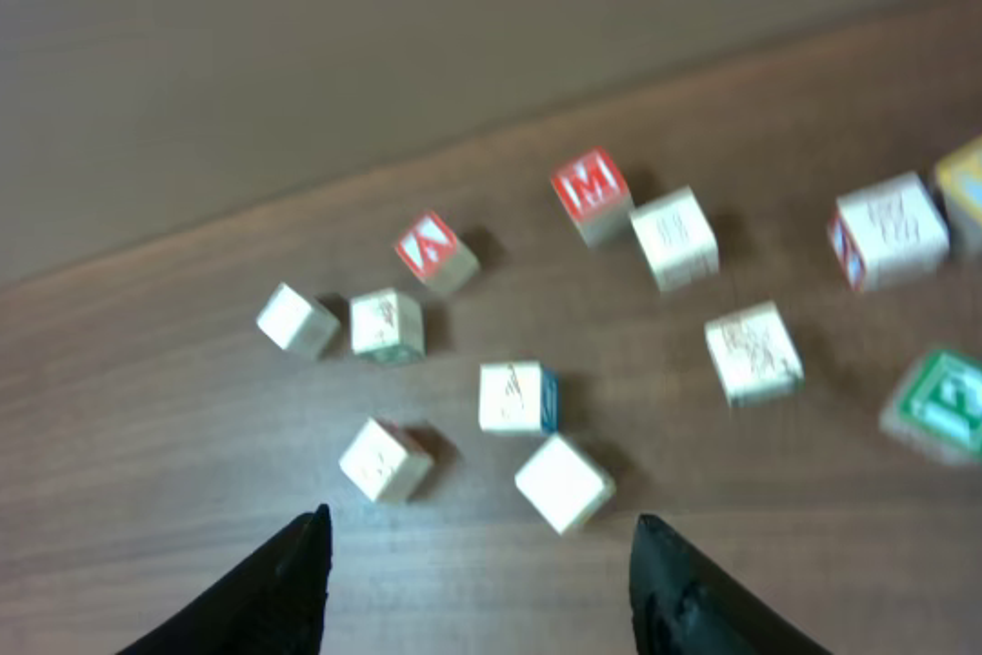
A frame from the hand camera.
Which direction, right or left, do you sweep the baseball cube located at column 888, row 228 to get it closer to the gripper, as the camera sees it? left
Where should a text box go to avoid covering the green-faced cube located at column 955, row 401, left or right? left
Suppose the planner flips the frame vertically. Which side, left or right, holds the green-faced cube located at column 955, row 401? right
